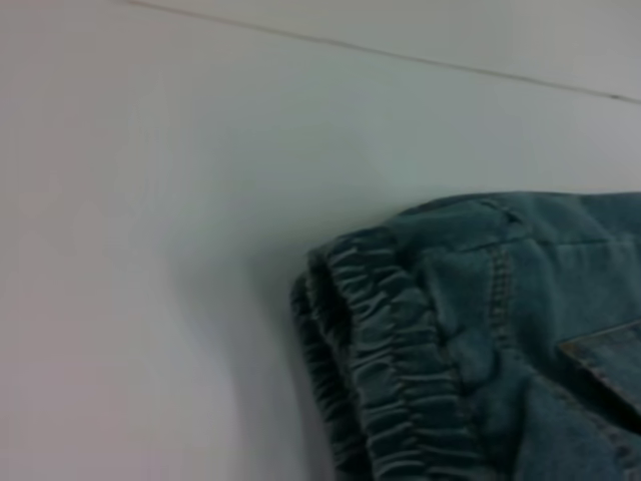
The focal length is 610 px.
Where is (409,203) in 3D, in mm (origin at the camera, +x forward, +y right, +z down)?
(344, 54, -22)

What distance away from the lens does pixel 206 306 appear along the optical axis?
0.255m

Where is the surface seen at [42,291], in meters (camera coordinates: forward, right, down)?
(0.230, -0.101, 0.018)

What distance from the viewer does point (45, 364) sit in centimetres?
21.6

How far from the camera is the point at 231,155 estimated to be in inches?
12.09

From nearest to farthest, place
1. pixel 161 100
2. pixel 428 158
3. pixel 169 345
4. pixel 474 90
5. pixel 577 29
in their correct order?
pixel 169 345 < pixel 161 100 < pixel 428 158 < pixel 474 90 < pixel 577 29

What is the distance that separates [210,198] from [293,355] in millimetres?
84

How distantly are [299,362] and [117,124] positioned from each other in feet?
0.458

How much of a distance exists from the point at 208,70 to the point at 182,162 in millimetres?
71

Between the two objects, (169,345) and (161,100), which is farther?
(161,100)

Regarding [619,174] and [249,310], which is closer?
[249,310]

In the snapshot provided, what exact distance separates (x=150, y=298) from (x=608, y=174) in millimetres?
361

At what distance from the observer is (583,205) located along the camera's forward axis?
401 millimetres

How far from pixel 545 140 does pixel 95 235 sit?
330mm

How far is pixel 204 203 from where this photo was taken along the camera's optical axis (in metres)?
0.284

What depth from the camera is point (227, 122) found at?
31.9cm

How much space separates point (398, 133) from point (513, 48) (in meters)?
0.194

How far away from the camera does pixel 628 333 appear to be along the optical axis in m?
0.350

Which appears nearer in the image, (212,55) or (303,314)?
(303,314)

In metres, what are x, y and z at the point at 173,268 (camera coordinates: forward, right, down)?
(0.258, -0.059, 0.010)

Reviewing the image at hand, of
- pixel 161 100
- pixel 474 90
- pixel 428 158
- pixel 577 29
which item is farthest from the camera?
pixel 577 29

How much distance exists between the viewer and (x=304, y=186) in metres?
0.317

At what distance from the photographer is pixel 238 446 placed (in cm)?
22.9
